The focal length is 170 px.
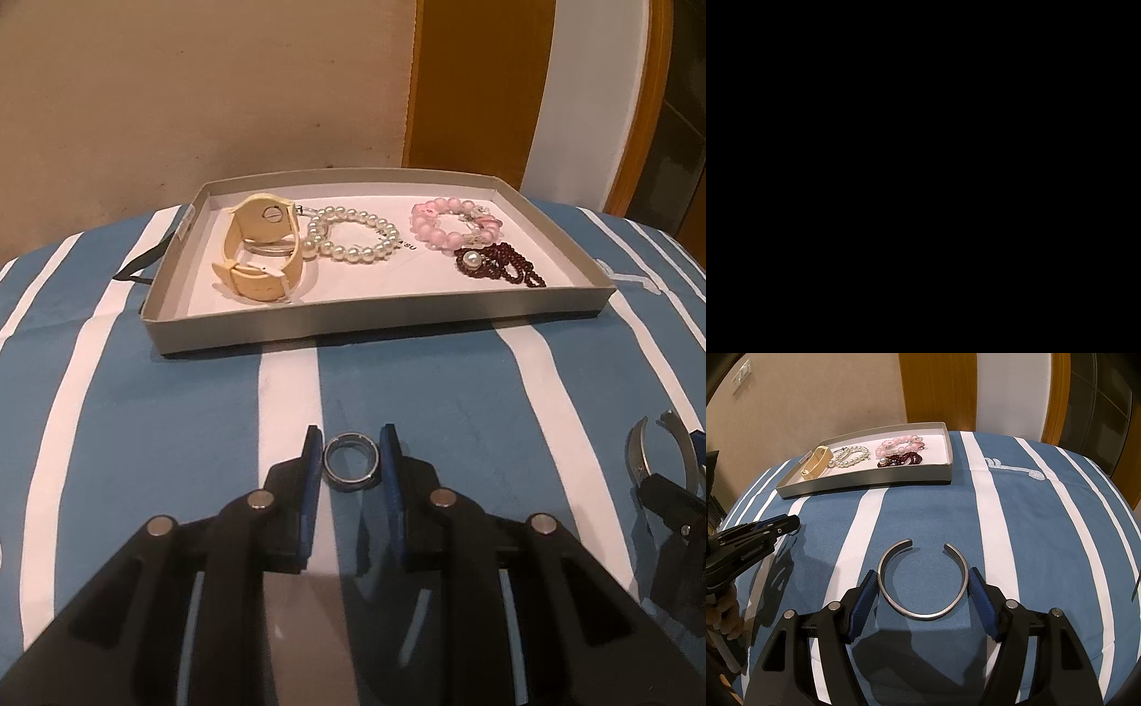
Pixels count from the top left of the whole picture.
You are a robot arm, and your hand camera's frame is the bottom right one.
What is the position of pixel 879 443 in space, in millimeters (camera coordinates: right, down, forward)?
(-88, -178, 305)

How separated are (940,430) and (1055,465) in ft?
0.804

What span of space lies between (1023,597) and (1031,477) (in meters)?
0.180

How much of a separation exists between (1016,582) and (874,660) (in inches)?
4.88

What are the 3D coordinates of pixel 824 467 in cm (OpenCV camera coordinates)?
(-17.3, -11.1, 24.5)

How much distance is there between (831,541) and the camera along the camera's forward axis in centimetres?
15.7

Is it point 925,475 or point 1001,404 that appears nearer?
point 925,475

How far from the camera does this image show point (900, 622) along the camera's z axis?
0.107 m

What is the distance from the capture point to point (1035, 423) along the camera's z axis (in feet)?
0.963

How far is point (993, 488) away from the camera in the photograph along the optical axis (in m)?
0.189

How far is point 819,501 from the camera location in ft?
0.663

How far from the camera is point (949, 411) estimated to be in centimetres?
31.0

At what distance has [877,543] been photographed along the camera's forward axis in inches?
5.97

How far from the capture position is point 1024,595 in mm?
108

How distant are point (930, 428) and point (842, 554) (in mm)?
295

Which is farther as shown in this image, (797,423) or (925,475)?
(797,423)

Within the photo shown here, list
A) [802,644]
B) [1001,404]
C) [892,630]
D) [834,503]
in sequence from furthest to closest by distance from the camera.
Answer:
1. [1001,404]
2. [834,503]
3. [892,630]
4. [802,644]

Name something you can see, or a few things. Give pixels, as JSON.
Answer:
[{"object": "open silver cuff bangle", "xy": [923, 586]}]
